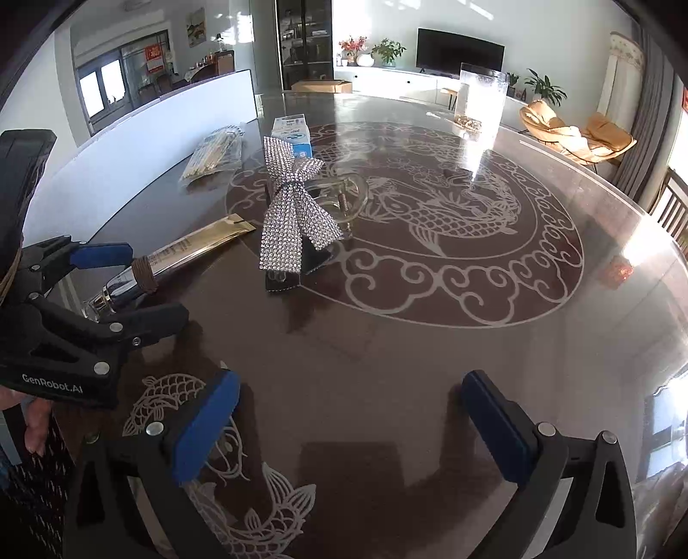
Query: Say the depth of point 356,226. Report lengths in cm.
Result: 17.9 cm.
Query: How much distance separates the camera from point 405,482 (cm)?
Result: 8.8 cm.
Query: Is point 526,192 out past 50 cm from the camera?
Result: No.
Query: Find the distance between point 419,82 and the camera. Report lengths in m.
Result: 1.933 m.
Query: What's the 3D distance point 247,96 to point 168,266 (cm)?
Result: 37.0 cm.
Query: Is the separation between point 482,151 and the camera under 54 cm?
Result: Yes.
